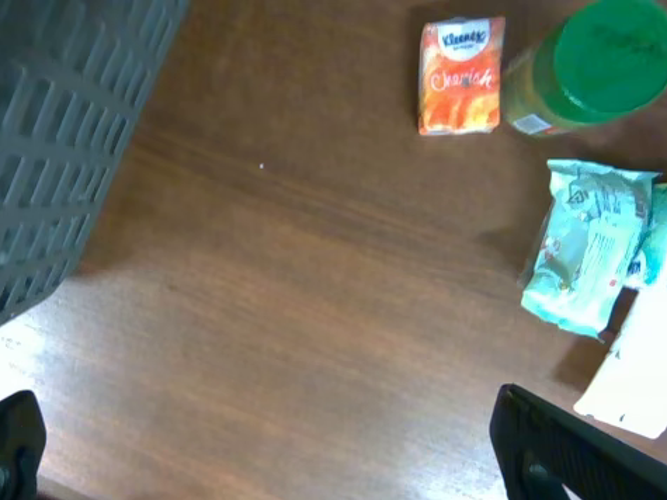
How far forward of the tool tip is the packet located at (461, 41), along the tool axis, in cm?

27.7 cm.

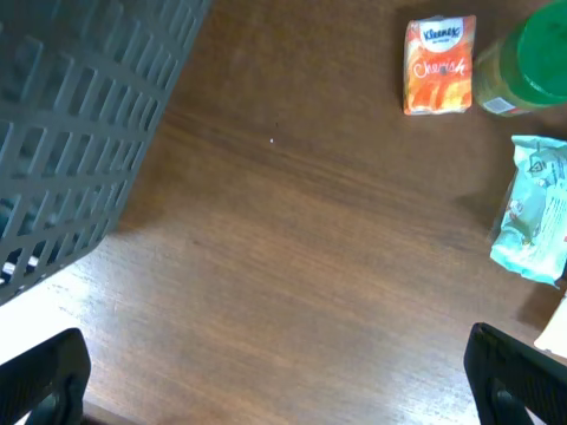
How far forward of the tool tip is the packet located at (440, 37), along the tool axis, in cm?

27.7 cm.

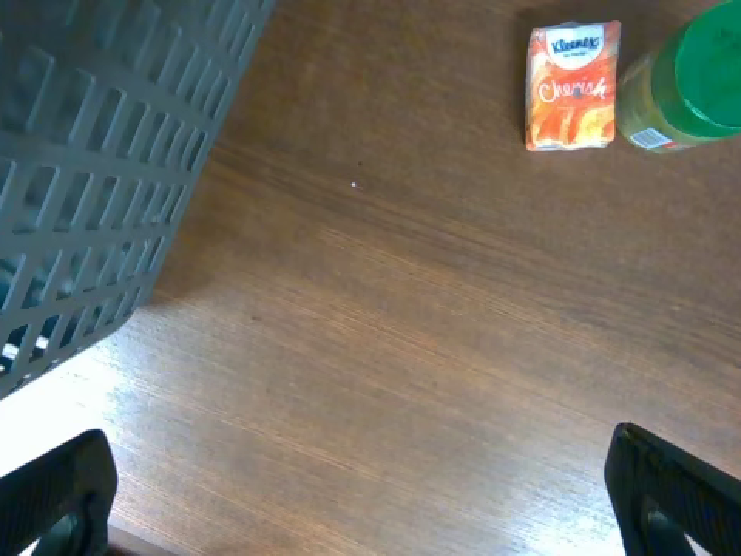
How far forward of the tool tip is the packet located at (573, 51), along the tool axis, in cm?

27.6 cm.

